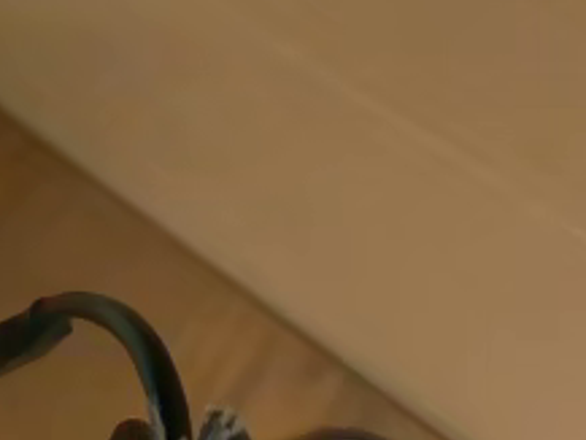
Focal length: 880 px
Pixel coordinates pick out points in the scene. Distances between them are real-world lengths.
direct distance pixel (74, 47)–pixel (93, 357): 134 millimeters.
pixel (536, 230) camera distance: 270 millimeters.
distance from camera to pixel (74, 47): 340 millimeters.
greater camera distance (pixel (471, 214), pixel (93, 357)): Pixel (93, 357).
pixel (249, 93) to pixel (538, 120) dist: 100 millimeters.
pixel (241, 379) camera range: 391 millimeters.
pixel (249, 93) observed depth: 298 millimeters.
pixel (538, 120) depth from viewpoint: 239 millimeters.
